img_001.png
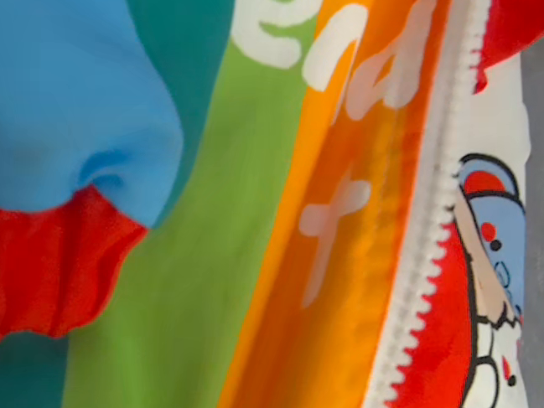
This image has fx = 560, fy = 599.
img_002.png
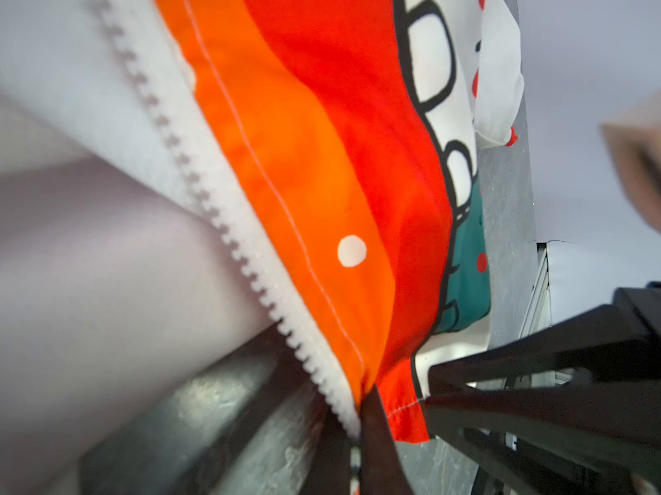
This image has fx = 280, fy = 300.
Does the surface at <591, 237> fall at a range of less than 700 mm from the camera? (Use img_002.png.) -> yes
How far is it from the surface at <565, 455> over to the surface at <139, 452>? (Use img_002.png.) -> 119 mm
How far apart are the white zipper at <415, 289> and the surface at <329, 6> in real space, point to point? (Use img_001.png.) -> 67 mm
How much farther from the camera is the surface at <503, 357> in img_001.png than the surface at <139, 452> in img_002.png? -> 201 mm
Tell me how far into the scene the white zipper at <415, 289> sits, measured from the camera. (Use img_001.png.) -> 118 mm
